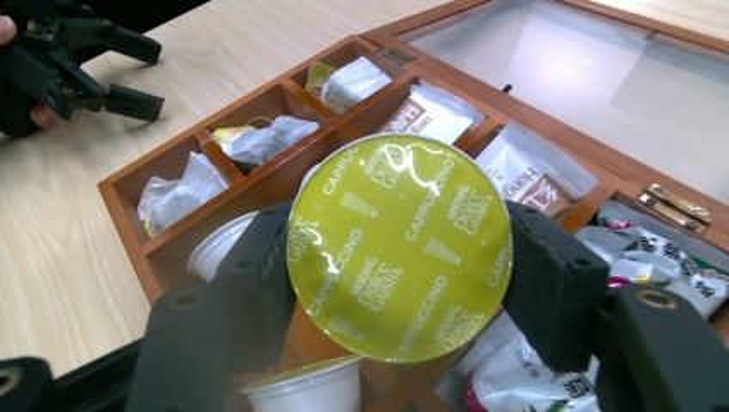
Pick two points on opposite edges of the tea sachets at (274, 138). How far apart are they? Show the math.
Real span ≈ 5.3 cm
Opposite edges: (231, 157), (313, 122)
Span in pixels = sqrt((313 - 231)^2 + (157 - 122)^2) = 89 px
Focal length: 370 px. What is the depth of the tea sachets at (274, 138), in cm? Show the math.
Depth = focal length * real span / span in pixels = 370 * 5.3 / 89 = 22.0 cm
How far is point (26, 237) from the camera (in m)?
0.27
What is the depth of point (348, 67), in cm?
25.1
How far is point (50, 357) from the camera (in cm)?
21.3
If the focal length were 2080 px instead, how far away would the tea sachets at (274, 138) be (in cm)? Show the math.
Depth = focal length * real span / span in pixels = 2080 * 5.3 / 89 = 123.9 cm
